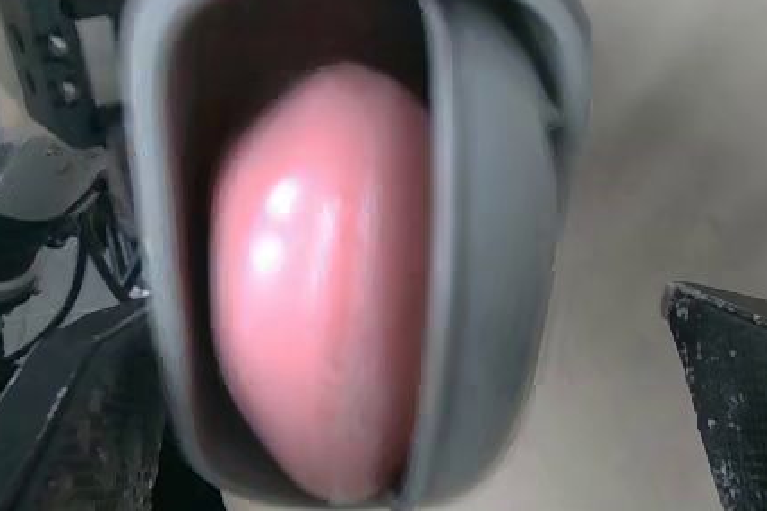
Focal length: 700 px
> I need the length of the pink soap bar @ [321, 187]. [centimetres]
4.0 centimetres
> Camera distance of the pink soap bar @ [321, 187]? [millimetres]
59 millimetres
